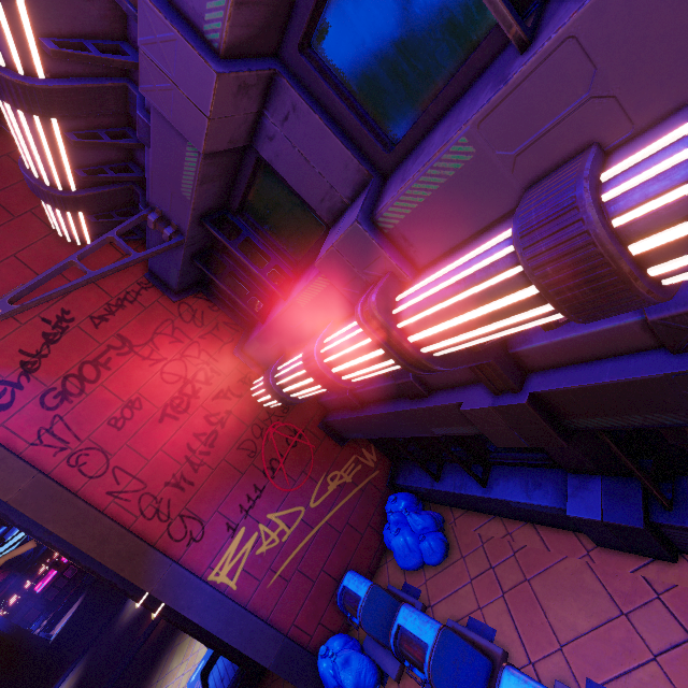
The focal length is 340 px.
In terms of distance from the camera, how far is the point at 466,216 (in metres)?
2.56

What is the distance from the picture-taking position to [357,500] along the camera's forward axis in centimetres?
773

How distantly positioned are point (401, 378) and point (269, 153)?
3.35 meters

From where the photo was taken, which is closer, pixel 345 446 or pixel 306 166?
pixel 306 166

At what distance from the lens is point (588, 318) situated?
200cm

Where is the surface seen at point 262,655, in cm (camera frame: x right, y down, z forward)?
(-141, 542, 600)

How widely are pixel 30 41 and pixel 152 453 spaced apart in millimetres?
5577

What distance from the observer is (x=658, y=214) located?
1.51m

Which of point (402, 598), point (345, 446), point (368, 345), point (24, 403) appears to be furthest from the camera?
point (345, 446)

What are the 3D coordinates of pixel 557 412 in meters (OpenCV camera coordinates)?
(2.19, 0.70, 3.53)

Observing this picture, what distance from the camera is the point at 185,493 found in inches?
243

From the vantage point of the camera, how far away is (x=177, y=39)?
262 centimetres

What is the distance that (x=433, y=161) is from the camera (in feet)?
7.87

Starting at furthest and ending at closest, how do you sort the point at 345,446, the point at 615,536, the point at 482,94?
the point at 345,446, the point at 615,536, the point at 482,94

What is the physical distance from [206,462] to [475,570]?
16.8 feet

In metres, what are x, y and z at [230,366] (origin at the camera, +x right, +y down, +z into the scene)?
(-2.35, 0.46, 7.12)

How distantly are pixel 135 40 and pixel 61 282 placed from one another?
431cm

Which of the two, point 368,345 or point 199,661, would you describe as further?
point 199,661

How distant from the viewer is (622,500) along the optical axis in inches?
166

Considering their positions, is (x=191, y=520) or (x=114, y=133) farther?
(x=191, y=520)

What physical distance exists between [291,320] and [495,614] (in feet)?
17.6

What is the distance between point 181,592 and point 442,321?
6.24 metres

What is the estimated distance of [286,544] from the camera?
22.3 feet
